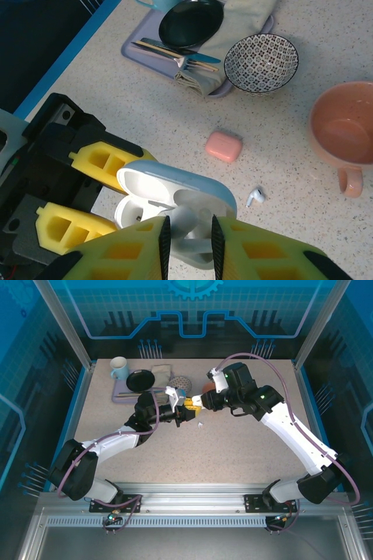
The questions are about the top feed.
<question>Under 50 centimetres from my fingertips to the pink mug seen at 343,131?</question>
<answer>Yep.</answer>
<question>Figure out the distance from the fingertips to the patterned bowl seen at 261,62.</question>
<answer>About 39.9 centimetres.</answer>
